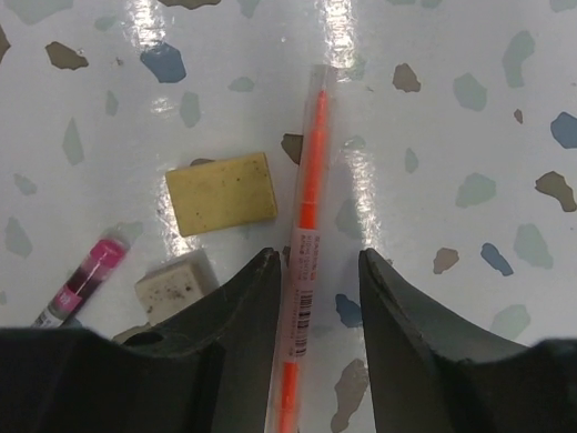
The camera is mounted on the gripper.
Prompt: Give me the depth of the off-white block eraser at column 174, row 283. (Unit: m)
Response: 0.145 m.

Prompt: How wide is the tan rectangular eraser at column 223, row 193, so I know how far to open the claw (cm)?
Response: 2.2 cm.

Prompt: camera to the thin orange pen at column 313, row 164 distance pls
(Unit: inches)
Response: 5.9 in.

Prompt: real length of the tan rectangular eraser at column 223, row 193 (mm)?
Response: 33 mm.

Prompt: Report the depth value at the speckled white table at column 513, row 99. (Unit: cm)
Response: 15.5 cm.

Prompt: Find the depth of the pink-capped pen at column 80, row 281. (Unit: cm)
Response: 14.6 cm.

